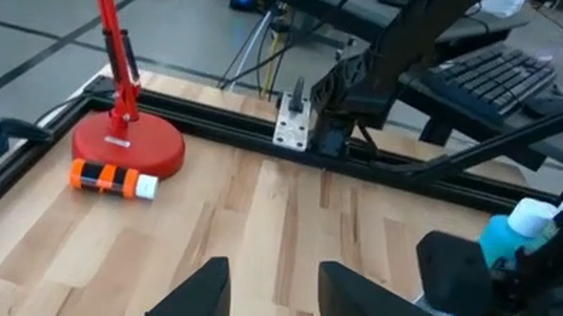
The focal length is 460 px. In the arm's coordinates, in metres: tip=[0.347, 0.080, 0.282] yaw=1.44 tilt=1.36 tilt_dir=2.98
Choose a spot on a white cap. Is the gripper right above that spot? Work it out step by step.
White cap: pixel (535, 212)
Where the gripper would land: below the picture
Gap right in the picture ≈ 0.263 m
Gap up in the picture ≈ 0.239 m
Picture right, in the arm's axes = (cos(yaw), sin(yaw)) = (cos(1.44), sin(1.44)) = (0.130, 0.991)
Picture up, in the arm's axes = (-sin(yaw), cos(yaw)) = (-0.991, 0.130)
Move = gap right * picture right + gap up * picture up = 0.263 * (0.130, 0.991) + 0.239 * (-0.991, 0.130) = (-0.203, 0.292) m
Goal = tip + move = (0.347, 0.080) + (-0.203, 0.292) = (0.144, 0.372) m
Distance to move = sqrt((-0.203)^2 + 0.292^2) = 0.356 m
Lined up (within 0.02 m)? 0.356 >= 0.02, so no
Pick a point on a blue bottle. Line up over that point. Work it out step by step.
Blue bottle: pixel (512, 229)
Where the gripper would land: below the picture
Gap right in the picture ≈ 0.255 m
Gap up in the picture ≈ 0.243 m
Picture right, in the arm's axes = (cos(yaw), sin(yaw)) = (cos(1.44), sin(1.44)) = (0.130, 0.991)
Picture up, in the arm's axes = (-sin(yaw), cos(yaw)) = (-0.991, 0.130)
Move = gap right * picture right + gap up * picture up = 0.255 * (0.130, 0.991) + 0.243 * (-0.991, 0.130) = (-0.208, 0.284) m
Goal = tip + move = (0.347, 0.080) + (-0.208, 0.284) = (0.139, 0.364) m
Distance to move = sqrt((-0.208)^2 + 0.284^2) = 0.352 m
Lined up before moving (within 0.02 m)? 0.352 >= 0.02, so no
